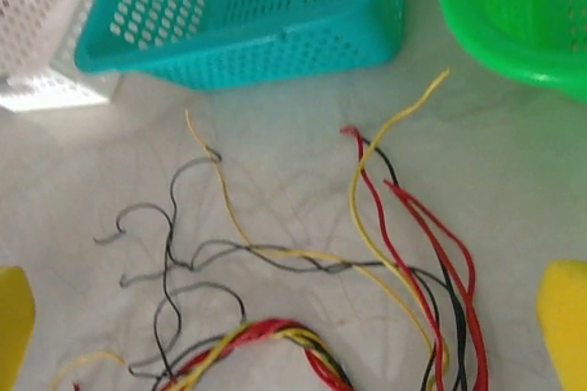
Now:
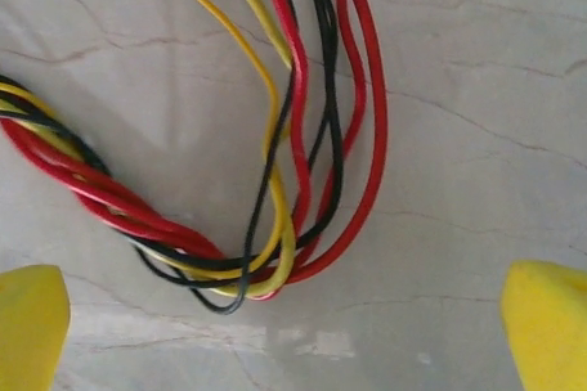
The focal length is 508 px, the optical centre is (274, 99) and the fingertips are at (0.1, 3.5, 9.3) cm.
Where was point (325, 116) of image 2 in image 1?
[458, 377]
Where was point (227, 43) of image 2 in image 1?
[411, 323]
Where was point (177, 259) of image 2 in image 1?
out of view
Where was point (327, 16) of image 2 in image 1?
[460, 316]
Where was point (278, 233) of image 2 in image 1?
out of view
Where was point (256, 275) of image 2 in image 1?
out of view
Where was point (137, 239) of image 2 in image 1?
out of view
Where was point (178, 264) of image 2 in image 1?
out of view
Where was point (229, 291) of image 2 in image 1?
out of view
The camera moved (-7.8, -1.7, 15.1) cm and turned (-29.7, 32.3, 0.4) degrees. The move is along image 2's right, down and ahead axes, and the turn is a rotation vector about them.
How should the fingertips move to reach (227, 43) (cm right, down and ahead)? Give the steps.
In image 1: (411, 323)
Lens distortion: small
With the camera's turn undone = (411, 323) rotated by (29.7, -32.3, -0.4) degrees = (111, 41)
Shift in x = 111 - 227 = -116 px
Pixels from centre = 111 - 274 = -163 px
Depth = (focal length × move right - pixels from centre × move ahead) / shift = (508 × (-7.8) - (-163) × 15.1) / (-116) = (-3962.4 - (-2461.3)) / (-116) = -1501.1 / (-116) = 12.9 cm
Right of the camera = (x - centre x) × depth / focal length = (227 - 274) × 12.9 / 508 = -1.2 cm
Down from the camera = (y - centre y) × depth / focal length = (43 - 99) × 12.9 / 508 = -1.4 cm
Offset = (right, down, depth) - fingertips = (-1.2, -1.4, 12.9) - (0.1, 3.5, 9.3) = (-1.3, -4.9, 3.6) cm
Is that point where the fingertips would close? no
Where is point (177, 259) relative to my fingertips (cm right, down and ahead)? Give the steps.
In image 1: out of view, so can't triangulate
Depth by eye ≈ 13.1 cm
Right of the camera = (x - centre x) × depth / focal length = (177 - 274) × 13.1 / 508 = -2.5 cm
Down from the camera = (y - centre y) × depth / focal length = (259 - 99) × 13.1 / 508 = 4.1 cm
Offset = (right, down, depth) - fingertips = (-2.5, 4.1, 13.1) - (0.1, 3.5, 9.3) = (-2.6, 0.6, 3.8) cm
Is that point where the fingertips would close? no
